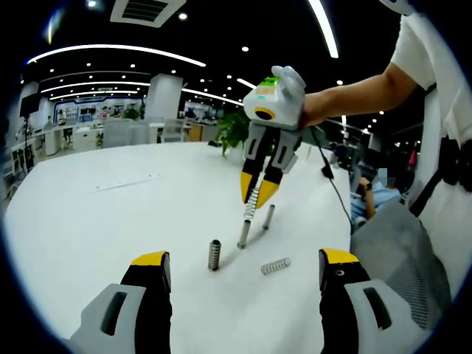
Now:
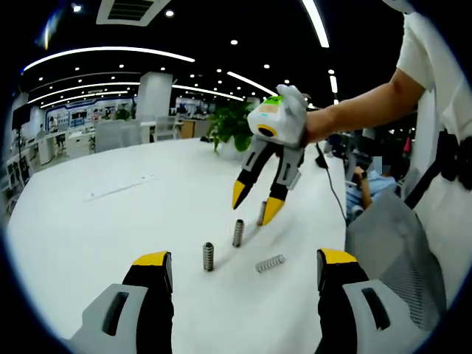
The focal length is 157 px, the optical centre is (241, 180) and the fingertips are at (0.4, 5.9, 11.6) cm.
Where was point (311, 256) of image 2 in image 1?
[314, 259]
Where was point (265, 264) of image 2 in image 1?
[271, 266]
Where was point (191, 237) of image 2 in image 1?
[195, 237]
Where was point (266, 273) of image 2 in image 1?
[270, 276]
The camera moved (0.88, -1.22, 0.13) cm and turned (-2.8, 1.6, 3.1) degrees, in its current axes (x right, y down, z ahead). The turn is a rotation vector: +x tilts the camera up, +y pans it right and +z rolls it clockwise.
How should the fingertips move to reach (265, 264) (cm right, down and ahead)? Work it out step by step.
Match in image 1: (271, 266)
Lens distortion: too large to triangulate
Depth ≈ 23.1 cm
Right of the camera ≈ 4.0 cm
Down from the camera ≈ 14.0 cm
Offset = (right, down, depth) − fingertips = (4.0, 14.0, 23.1) − (0.4, 5.9, 11.6) = (3.6, 8.1, 11.5) cm
Would the fingertips close on that exact spot? no
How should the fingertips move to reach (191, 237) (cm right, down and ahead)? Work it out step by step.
Match in image 1: (195, 237)
Lens distortion: small
Without the rotation = (195, 237) rotated by (2.8, -1.6, -3.1) degrees = (194, 231)
Disparity in y = 231 − 237 = -6 px, too small to triangulate
Depth ≈ 27.6 cm
Right of the camera ≈ -9.7 cm
Down from the camera ≈ 10.9 cm
Offset = (right, down, depth) − fingertips = (-9.7, 10.9, 27.6) − (0.4, 5.9, 11.6) = (-10.1, 5.0, 16.0) cm
Would the fingertips close on that exact spot? no
